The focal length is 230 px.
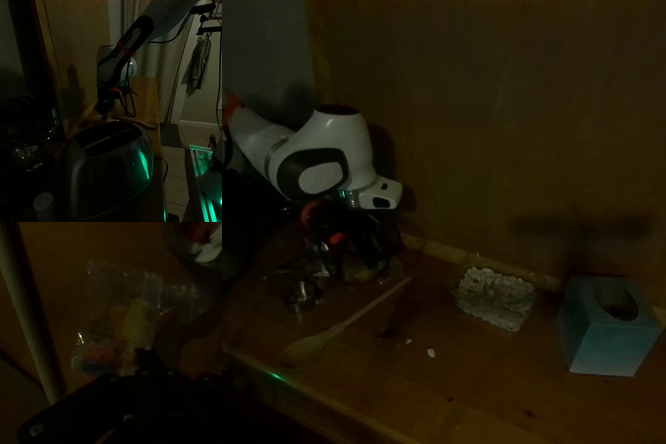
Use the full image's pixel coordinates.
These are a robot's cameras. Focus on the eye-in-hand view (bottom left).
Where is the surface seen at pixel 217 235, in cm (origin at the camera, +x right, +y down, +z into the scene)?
(7.0, -6.5, 15.2)

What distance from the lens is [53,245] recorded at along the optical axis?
6.15 inches

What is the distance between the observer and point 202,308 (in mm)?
175

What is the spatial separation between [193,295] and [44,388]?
0.15 m

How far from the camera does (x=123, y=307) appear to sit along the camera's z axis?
0.566ft

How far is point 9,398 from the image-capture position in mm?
209

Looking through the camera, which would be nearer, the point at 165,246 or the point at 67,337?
the point at 165,246

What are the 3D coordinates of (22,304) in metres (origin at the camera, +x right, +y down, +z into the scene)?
(-0.067, -0.021, 0.170)

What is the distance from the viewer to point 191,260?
15.0 centimetres

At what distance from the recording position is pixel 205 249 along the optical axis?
0.15 m

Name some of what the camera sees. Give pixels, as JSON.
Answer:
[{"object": "clear plastic packet", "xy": [133, 320]}]

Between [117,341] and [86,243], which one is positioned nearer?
[86,243]

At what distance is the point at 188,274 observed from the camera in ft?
0.55

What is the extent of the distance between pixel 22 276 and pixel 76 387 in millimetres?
104

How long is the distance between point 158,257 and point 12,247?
102 mm

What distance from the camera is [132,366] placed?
0.570 feet

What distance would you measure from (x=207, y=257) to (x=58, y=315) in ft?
0.38
